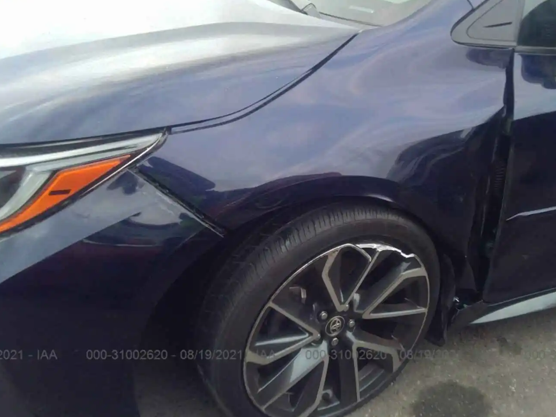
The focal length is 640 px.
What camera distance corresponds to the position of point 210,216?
151 centimetres

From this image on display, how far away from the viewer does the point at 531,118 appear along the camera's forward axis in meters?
1.74

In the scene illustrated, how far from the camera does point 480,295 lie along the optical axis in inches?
79.6

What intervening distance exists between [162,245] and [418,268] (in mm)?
765

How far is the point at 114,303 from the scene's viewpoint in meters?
1.53

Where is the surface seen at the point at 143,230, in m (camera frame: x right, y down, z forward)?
(-0.31, 0.05, 1.47)

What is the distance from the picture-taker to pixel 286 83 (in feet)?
5.20

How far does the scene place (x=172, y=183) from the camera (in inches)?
58.1

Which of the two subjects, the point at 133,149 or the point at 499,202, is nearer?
the point at 133,149

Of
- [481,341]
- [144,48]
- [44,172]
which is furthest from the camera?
[481,341]

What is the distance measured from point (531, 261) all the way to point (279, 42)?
3.38 feet

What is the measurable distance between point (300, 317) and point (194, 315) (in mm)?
285

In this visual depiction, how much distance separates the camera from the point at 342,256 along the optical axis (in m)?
1.74

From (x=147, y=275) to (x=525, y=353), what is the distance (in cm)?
151

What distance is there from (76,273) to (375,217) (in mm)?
754

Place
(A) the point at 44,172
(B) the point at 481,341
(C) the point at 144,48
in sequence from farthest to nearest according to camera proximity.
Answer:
(B) the point at 481,341 → (C) the point at 144,48 → (A) the point at 44,172

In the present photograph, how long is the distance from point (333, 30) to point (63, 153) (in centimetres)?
78

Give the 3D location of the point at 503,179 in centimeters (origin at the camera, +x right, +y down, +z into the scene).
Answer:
(64, -8, 179)

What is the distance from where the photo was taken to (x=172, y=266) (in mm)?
1522

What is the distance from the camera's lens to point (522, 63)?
1752 mm

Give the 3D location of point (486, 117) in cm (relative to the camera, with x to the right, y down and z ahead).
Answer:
(56, -24, 170)

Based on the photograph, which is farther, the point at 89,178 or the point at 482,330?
the point at 482,330

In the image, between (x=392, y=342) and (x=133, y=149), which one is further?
(x=392, y=342)
